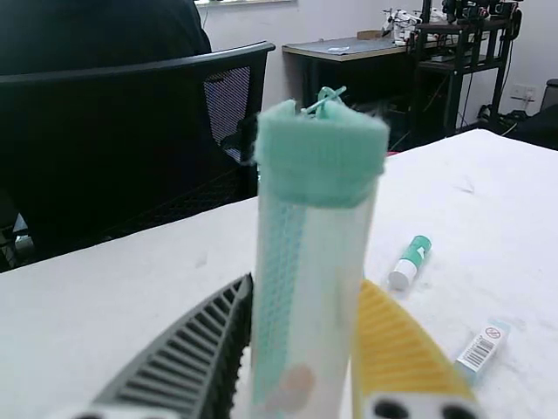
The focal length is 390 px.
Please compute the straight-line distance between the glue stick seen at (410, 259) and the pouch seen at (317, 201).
Best guess: 32.8 cm.
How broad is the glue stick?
Looks like 2.1 cm.
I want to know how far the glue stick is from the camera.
About 39.1 cm.
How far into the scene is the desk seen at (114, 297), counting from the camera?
Approximately 41.0 cm.
